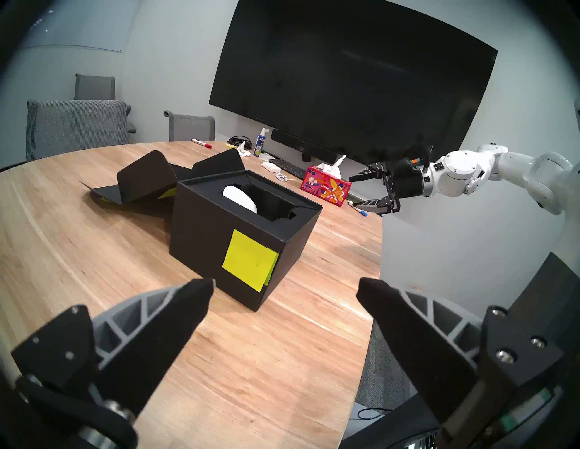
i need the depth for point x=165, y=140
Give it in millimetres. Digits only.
1936
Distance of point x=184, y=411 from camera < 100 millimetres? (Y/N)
N.
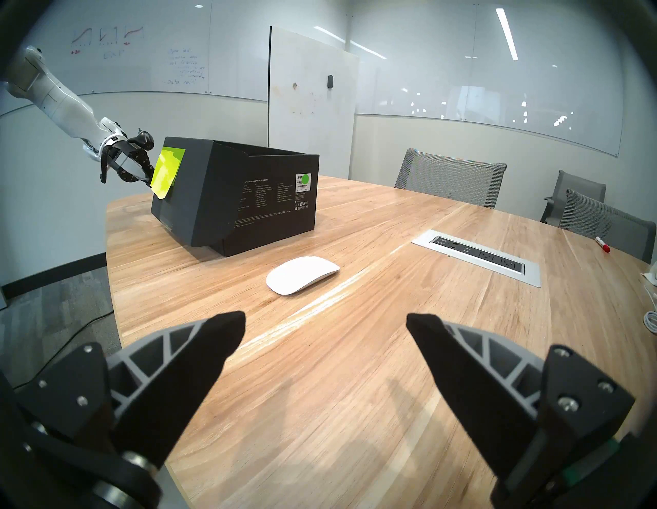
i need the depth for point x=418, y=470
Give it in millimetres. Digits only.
141
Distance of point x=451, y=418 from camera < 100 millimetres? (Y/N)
N.
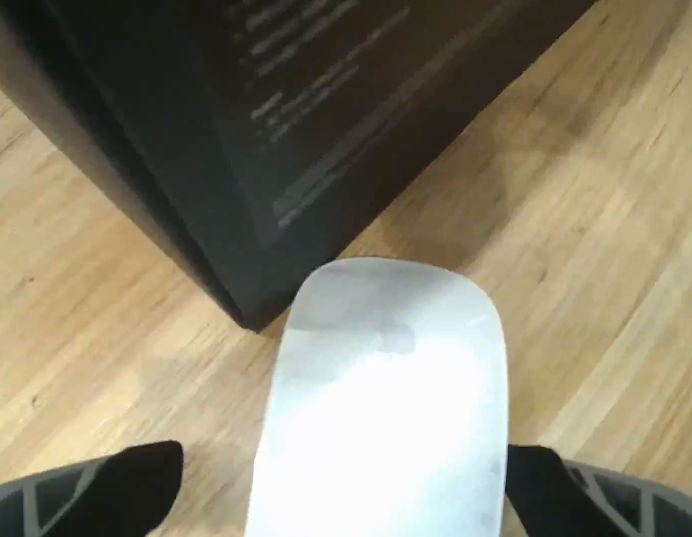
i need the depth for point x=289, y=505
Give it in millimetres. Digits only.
103
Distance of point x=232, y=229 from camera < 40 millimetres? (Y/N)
N.
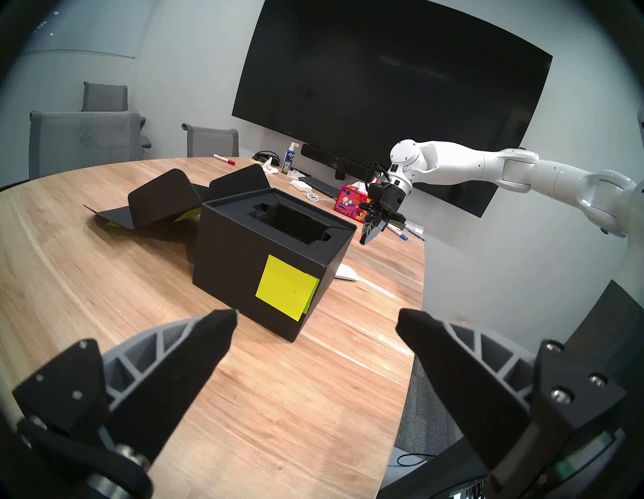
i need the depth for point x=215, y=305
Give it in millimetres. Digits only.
398
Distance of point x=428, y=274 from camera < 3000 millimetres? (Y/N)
Y.
